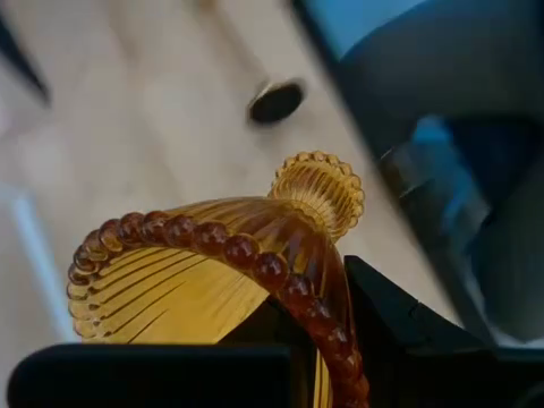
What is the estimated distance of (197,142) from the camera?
396 millimetres

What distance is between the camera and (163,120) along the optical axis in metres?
0.402

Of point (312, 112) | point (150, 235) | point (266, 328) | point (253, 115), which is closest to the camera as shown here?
point (266, 328)

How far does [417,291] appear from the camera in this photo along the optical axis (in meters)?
0.358

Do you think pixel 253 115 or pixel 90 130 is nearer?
pixel 253 115

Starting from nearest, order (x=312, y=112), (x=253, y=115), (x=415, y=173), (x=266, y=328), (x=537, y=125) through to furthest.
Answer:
(x=266, y=328)
(x=415, y=173)
(x=253, y=115)
(x=312, y=112)
(x=537, y=125)

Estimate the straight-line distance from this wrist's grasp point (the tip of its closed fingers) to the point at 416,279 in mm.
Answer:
289

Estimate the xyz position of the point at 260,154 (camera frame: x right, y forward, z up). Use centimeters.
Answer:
(-1.2, 38.9, 5.2)

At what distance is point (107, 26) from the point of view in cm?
42.4

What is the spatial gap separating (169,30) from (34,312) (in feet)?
1.083

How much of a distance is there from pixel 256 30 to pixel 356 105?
0.142m

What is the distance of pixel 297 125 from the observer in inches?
15.47

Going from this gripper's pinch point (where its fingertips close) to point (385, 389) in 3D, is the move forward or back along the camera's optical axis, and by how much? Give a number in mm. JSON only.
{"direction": "back", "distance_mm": 45}

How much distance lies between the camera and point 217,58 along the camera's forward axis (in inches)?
16.13

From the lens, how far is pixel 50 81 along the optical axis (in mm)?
417

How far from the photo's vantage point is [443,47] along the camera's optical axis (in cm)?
61.2

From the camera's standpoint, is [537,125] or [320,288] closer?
[320,288]

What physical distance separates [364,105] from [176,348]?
38.6 centimetres

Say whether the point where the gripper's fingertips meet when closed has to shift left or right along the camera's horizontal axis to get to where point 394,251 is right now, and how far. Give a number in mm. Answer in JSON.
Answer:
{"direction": "right", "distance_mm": 109}

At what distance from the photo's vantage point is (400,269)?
1.191 ft

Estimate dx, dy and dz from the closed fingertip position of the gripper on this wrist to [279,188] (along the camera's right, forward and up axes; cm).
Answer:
(-1.4, 2.9, 2.6)

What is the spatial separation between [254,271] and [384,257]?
31.8cm

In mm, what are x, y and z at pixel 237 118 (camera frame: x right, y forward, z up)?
(-36, 397, 92)

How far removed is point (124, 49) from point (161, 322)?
1.286 feet

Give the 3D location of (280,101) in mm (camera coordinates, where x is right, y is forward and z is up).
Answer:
(9, 359, 100)

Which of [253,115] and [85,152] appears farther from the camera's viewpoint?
[85,152]

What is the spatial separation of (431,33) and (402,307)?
67.3cm
